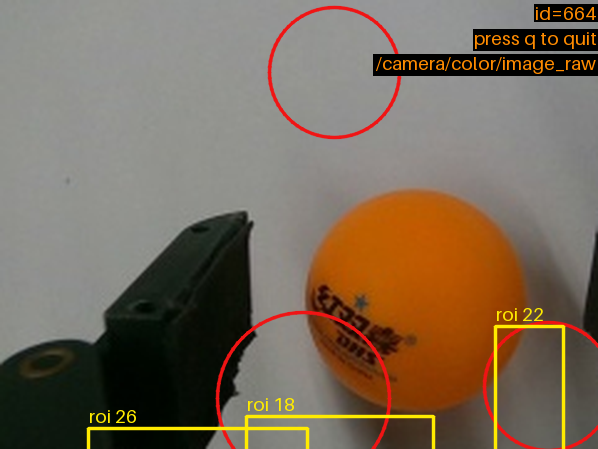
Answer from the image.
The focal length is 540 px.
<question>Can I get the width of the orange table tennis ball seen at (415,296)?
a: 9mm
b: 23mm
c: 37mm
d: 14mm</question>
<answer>c</answer>
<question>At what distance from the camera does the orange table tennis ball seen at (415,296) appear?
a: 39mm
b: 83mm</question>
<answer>b</answer>
